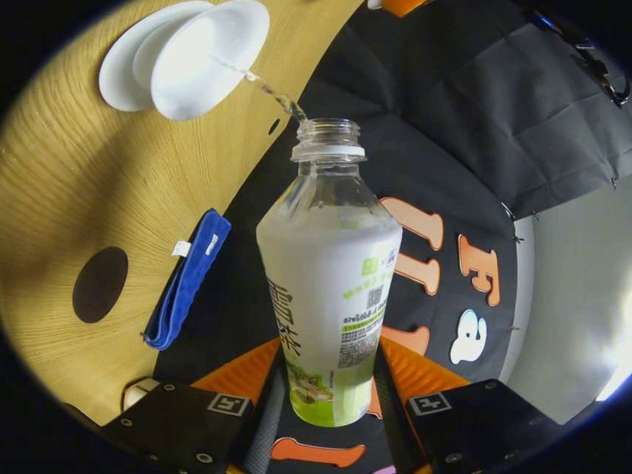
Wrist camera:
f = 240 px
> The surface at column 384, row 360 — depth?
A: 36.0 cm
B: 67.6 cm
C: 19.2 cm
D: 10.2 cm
D: 10.2 cm
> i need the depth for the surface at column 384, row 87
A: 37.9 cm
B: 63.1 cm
B: 63.1 cm
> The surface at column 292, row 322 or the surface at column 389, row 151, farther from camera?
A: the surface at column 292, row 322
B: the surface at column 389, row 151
B: the surface at column 389, row 151
